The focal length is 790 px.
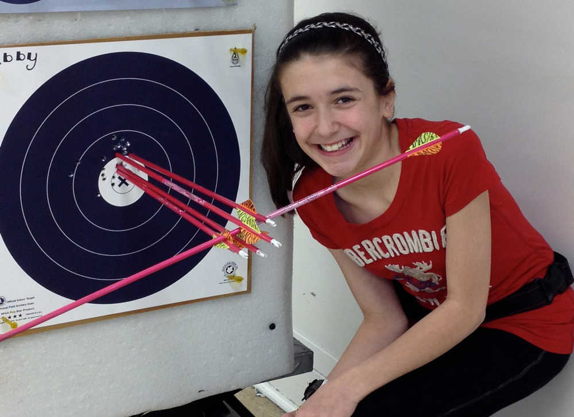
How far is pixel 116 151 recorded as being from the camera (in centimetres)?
118

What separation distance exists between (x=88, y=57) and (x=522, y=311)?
2.60ft

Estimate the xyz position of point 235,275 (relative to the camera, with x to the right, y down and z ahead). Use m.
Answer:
(-0.09, 0.11, 1.33)

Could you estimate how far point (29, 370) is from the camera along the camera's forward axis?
1191 millimetres

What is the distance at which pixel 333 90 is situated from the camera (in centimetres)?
113

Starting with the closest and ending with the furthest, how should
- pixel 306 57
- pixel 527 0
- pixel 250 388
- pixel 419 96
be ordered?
pixel 306 57 < pixel 527 0 < pixel 419 96 < pixel 250 388

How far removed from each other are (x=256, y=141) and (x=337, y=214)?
0.59 feet

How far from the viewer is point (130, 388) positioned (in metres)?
1.29

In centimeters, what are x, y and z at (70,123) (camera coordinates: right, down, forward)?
(-31, -12, 113)

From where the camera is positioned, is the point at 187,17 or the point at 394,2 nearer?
the point at 187,17

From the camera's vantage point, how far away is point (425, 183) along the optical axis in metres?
1.20

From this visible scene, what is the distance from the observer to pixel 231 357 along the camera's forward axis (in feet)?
4.50

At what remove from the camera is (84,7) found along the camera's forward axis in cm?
108

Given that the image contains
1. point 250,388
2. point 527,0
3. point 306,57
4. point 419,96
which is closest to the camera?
point 306,57

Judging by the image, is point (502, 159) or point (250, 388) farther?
point (250, 388)

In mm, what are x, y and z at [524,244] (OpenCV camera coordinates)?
(393, 60, 1302)

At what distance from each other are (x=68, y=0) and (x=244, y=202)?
14.7 inches

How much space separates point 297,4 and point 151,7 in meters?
0.88

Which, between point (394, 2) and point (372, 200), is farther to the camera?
point (394, 2)

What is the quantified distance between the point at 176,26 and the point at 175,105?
119mm

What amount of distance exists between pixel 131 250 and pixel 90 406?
26 cm

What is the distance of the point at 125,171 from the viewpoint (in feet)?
3.88

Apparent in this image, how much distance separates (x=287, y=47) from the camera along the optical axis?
116 cm
